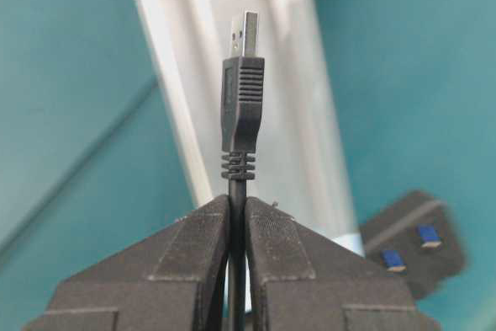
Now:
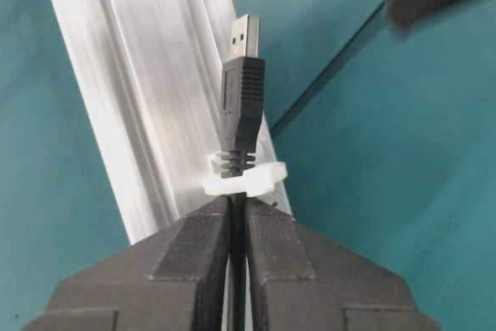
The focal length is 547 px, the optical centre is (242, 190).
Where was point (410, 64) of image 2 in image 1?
out of view
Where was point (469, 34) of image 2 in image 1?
out of view
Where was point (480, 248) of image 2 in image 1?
[455, 69]
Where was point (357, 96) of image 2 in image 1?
out of view
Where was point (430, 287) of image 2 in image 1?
[407, 104]
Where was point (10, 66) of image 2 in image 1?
out of view
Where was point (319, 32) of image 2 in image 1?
out of view
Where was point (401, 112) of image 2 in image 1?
out of view
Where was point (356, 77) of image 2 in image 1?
out of view
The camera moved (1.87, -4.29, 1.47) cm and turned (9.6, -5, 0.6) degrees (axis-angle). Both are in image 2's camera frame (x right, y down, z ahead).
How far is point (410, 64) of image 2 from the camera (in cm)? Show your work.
In image 1: out of view, so can't triangulate
Depth: about 24.0 cm
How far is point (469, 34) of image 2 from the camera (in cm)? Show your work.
In image 1: out of view, so can't triangulate
Depth: about 24.3 cm
